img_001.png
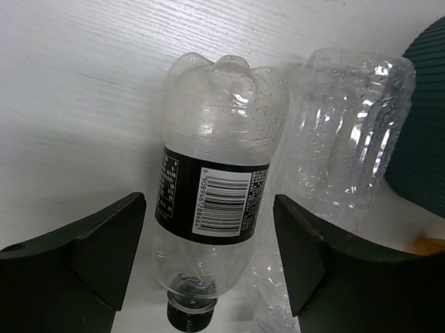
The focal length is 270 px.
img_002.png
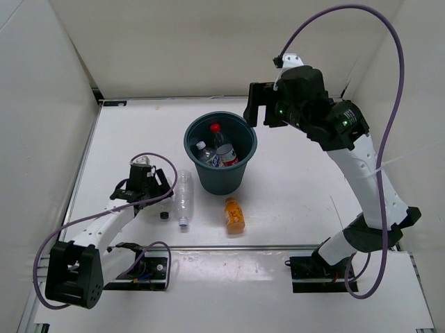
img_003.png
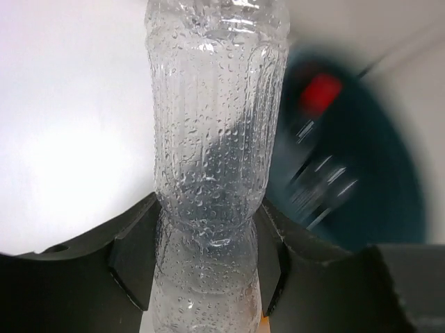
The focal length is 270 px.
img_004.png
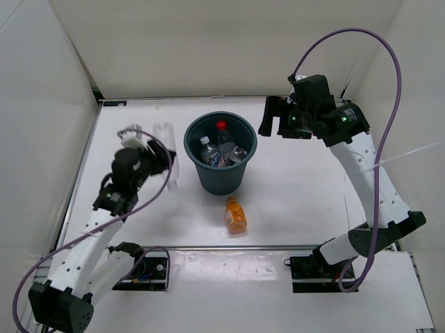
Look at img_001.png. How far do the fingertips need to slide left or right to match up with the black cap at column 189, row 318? Estimate: 1.0 centimeters left.
